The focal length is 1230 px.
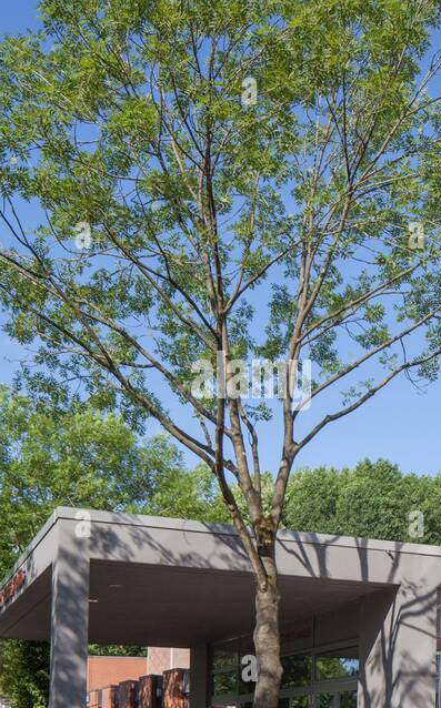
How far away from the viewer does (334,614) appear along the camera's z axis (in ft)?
80.8

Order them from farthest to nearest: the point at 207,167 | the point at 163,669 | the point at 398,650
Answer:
1. the point at 163,669
2. the point at 398,650
3. the point at 207,167

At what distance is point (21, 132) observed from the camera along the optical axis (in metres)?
17.1

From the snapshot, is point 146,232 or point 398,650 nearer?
point 146,232

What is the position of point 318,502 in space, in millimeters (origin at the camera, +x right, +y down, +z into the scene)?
(4696, 7125, 58564)

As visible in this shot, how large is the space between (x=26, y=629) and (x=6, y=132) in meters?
17.6

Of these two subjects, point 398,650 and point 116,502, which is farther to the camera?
point 116,502

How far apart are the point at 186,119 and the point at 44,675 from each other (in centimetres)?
2283

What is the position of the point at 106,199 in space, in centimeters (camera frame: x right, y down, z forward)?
(-161, -218, 1757)

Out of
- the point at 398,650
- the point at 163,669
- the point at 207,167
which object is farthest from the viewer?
the point at 163,669

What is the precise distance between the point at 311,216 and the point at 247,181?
1.08 m

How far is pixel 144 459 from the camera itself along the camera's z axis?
148ft

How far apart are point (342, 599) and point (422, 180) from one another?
29.4ft

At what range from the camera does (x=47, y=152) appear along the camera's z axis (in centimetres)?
1730

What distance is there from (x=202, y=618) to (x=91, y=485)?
48.5ft

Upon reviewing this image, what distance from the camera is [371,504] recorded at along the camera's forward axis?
184ft

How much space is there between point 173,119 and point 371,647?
34.2ft

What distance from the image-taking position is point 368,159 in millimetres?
18094

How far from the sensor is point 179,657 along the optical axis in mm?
40015

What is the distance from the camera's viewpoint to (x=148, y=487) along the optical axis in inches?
1784

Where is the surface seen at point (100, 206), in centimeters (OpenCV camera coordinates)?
(-169, -207, 1755)

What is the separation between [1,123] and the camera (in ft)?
56.0

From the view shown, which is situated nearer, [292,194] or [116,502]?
[292,194]
